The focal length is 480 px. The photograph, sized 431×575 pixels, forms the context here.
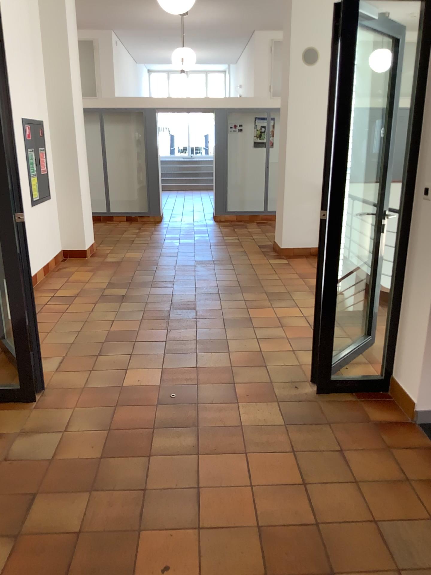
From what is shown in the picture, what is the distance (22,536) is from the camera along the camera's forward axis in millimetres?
1974

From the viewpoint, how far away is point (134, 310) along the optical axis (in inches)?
181

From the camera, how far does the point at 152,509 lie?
212 centimetres

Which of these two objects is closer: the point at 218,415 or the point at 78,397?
the point at 218,415

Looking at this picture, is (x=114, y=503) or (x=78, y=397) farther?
(x=78, y=397)

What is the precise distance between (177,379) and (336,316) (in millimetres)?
1560

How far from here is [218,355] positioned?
367 centimetres

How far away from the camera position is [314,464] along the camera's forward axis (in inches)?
94.8

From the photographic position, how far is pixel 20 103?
439 centimetres

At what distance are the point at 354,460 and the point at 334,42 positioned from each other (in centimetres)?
223

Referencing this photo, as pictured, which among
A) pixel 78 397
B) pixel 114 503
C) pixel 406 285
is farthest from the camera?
pixel 78 397

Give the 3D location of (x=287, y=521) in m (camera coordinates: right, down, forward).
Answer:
(0.31, 1.04, 2.06)

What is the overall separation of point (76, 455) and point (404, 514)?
5.27 feet

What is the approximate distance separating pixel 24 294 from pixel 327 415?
6.35ft

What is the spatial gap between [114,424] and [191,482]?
679 millimetres

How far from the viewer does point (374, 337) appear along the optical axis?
11.7 ft

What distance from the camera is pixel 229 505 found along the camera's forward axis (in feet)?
7.03

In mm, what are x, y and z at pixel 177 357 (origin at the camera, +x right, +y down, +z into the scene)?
(-284, 579, 3635)

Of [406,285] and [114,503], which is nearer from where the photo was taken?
[114,503]

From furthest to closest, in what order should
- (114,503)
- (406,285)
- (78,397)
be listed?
(78,397)
(406,285)
(114,503)

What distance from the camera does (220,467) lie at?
2.39 meters

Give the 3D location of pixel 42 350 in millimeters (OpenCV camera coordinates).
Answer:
(-1351, 544, 3742)

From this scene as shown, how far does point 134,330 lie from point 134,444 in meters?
1.64
